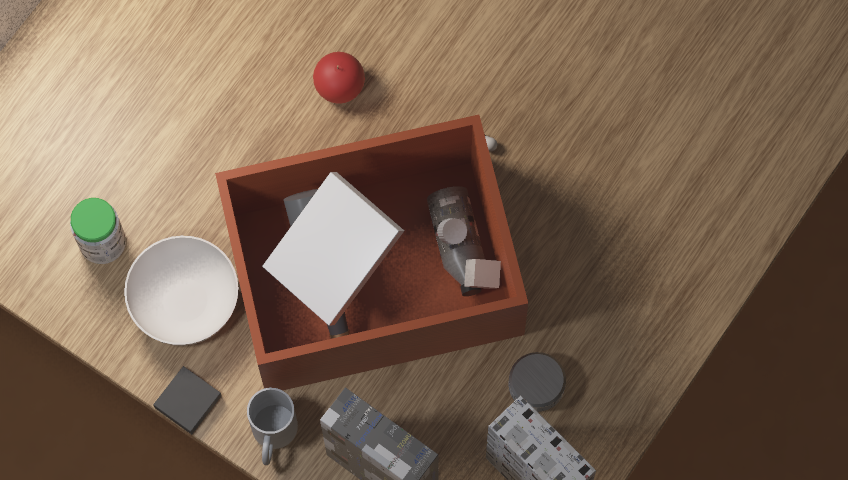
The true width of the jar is 7 cm.
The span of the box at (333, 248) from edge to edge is 14 cm.
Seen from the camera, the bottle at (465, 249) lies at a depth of 369 cm.
